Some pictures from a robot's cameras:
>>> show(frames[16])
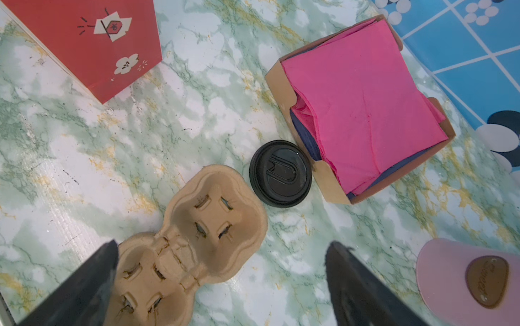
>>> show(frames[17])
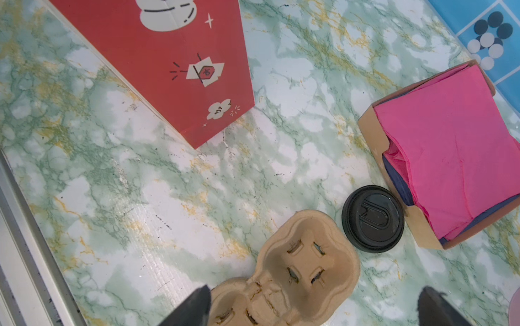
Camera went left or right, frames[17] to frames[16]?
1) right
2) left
1
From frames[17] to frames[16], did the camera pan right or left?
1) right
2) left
1
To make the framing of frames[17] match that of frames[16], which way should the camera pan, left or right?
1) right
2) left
1
